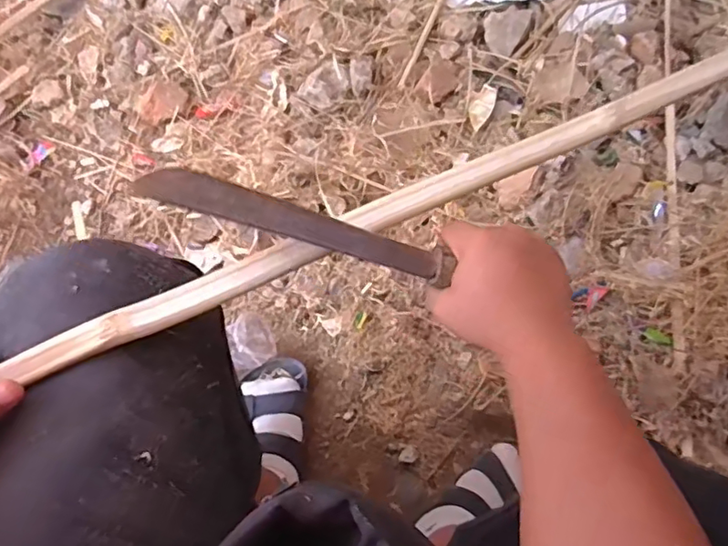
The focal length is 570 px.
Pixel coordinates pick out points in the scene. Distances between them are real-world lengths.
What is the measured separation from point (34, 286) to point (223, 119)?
569 millimetres

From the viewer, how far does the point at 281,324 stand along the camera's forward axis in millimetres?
827

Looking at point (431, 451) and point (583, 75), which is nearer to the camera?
point (431, 451)

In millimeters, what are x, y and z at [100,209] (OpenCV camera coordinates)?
(-404, -96, 906)

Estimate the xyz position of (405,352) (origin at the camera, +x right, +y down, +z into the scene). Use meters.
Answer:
(0.060, 0.114, 0.798)

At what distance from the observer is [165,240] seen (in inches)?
34.85

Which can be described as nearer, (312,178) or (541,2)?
(312,178)

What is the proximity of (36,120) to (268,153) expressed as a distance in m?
0.389

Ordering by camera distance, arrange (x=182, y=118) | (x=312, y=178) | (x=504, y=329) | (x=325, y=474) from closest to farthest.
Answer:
1. (x=504, y=329)
2. (x=325, y=474)
3. (x=312, y=178)
4. (x=182, y=118)

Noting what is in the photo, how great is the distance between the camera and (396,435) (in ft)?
2.544

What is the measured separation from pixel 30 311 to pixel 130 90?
2.159 feet

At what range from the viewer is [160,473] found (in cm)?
39.7

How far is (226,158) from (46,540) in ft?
2.023

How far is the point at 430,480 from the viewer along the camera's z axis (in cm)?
75.5

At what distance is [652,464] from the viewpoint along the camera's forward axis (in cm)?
31.5

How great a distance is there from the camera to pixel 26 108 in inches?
37.64

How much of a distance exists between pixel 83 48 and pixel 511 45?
0.706 meters

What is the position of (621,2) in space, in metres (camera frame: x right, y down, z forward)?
(0.428, -0.445, 0.951)

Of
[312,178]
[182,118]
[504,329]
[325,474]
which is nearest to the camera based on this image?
[504,329]

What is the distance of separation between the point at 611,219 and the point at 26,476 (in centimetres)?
76.4

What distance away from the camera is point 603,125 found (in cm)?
47.6

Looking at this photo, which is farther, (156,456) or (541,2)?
(541,2)

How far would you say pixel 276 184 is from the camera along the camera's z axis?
0.834m
